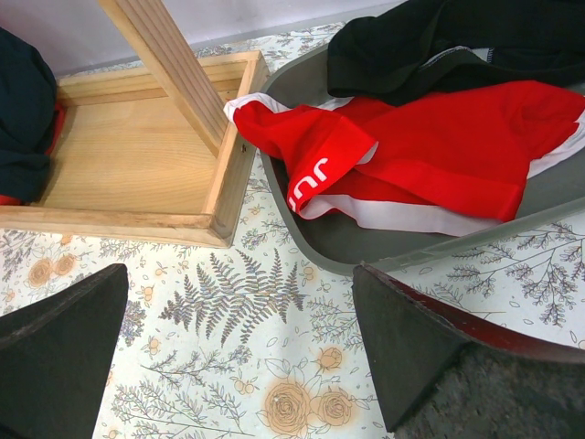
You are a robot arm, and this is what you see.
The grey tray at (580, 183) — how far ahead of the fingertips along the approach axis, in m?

Approximately 0.156 meters

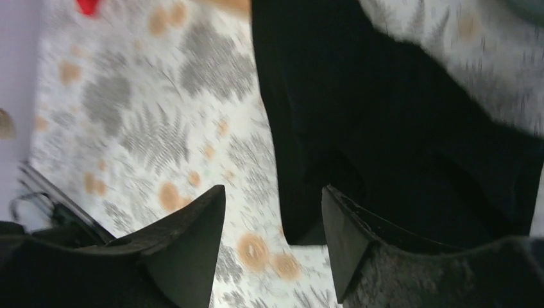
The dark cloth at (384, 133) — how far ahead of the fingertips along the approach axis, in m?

Approximately 0.057 meters

